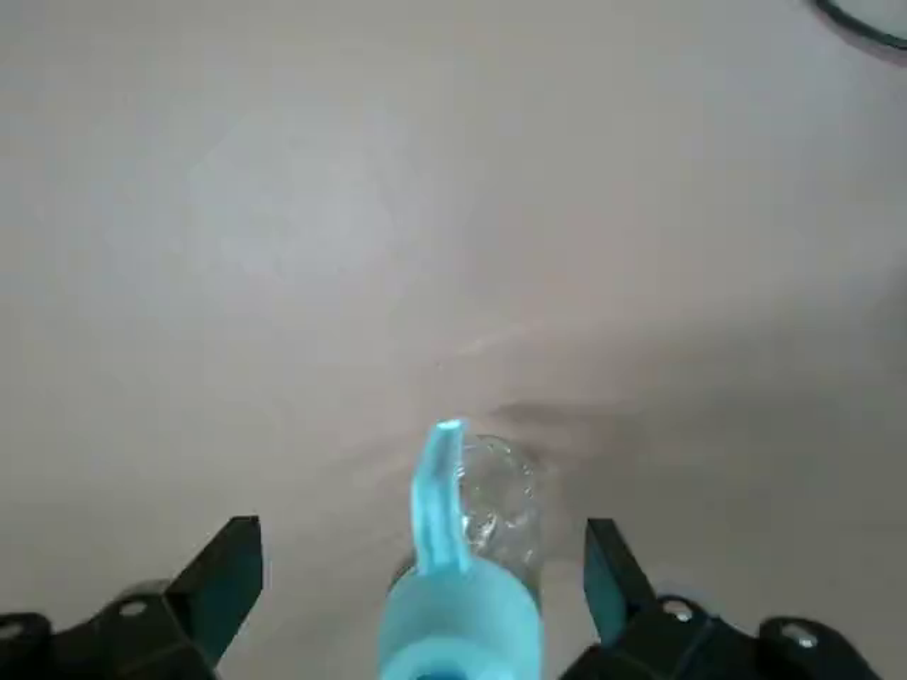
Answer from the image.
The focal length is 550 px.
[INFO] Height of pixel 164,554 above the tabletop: 0.00m
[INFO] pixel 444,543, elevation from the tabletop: 0.15m
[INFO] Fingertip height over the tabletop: 0.21m
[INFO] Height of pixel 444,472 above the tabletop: 0.13m
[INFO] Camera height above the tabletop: 0.36m
